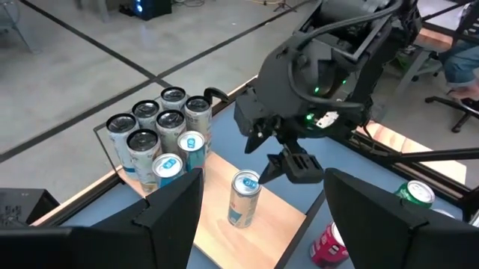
Prompt: Could the fingertips reach the red can located at (328, 251) only by traveling more than 75 cm in a straight line?
Response: no

Prompt: Is the slim can located at (168, 170) beyond a 10 cm straight-line reach from the fingertips of the gripper?
Response: yes

